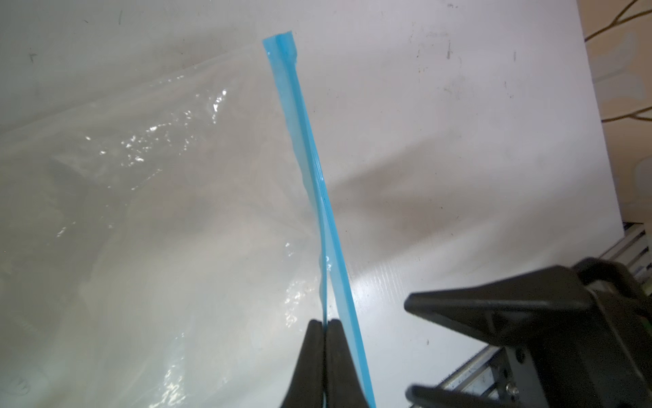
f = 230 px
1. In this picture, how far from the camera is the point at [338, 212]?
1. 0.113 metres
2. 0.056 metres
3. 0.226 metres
3. 0.226 metres
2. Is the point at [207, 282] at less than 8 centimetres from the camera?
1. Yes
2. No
2. No
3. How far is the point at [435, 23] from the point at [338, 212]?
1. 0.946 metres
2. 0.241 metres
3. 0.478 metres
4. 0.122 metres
2. 0.241 metres
